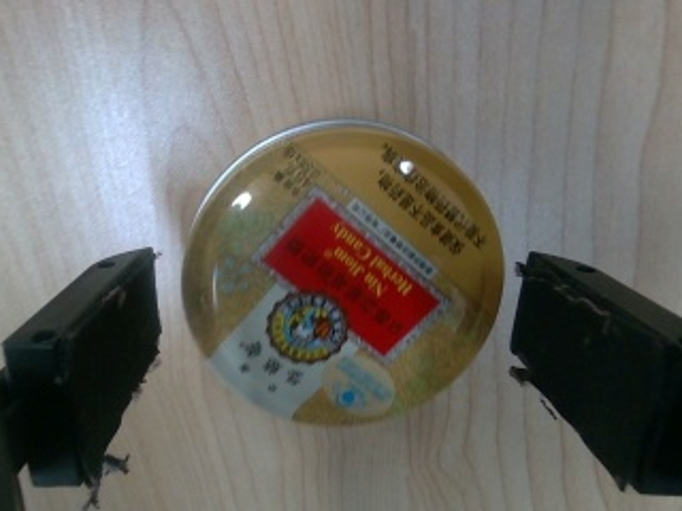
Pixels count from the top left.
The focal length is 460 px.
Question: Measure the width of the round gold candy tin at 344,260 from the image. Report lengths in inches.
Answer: I'd estimate 2.4 in.

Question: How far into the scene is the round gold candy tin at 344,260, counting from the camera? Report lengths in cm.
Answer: It's 9.7 cm away.

